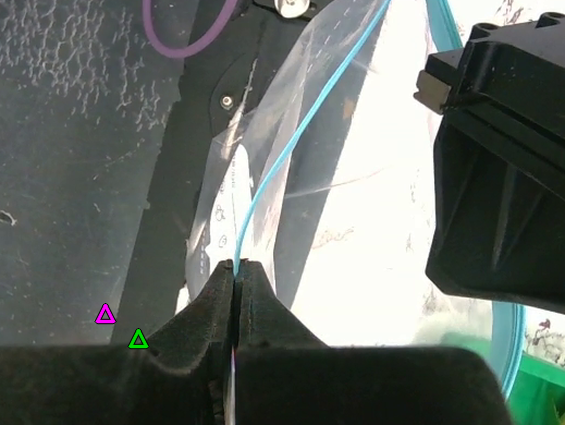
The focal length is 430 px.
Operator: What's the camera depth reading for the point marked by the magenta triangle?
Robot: Roughly 401 mm
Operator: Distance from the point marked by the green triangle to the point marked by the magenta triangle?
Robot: Roughly 41 mm
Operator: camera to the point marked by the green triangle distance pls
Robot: Roughly 400 mm
